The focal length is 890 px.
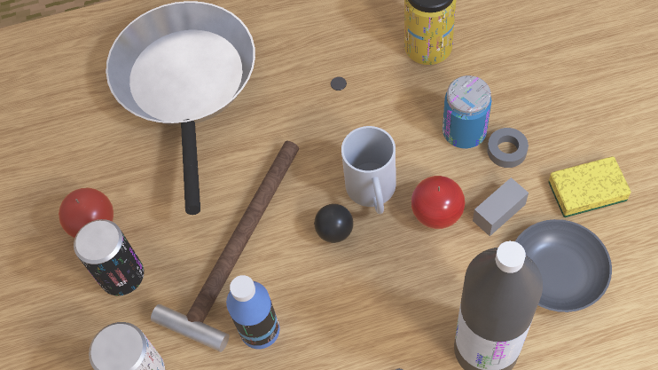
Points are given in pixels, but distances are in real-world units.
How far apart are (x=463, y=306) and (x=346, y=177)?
1.035 ft

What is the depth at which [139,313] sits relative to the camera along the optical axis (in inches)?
50.00

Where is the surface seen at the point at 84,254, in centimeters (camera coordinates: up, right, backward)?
(-9.2, -32.4, -118.5)

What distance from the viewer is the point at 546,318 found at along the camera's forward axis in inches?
48.14

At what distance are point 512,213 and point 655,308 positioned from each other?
235mm

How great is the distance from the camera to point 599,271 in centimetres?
123.5

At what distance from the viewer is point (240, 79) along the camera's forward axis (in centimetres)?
144.9

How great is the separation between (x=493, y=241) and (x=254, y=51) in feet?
1.587

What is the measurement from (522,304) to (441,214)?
0.290 meters

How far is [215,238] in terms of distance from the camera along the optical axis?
4.327ft

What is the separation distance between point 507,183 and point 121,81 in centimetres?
63.7

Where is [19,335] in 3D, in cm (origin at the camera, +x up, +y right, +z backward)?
(-21.3, -43.8, -126.7)

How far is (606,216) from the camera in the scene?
1.290m

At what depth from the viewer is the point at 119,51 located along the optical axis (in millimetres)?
1457

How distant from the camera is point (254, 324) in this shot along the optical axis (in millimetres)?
1148

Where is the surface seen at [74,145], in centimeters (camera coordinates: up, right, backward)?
(6.3, -40.3, -141.6)

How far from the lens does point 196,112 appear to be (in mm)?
1424
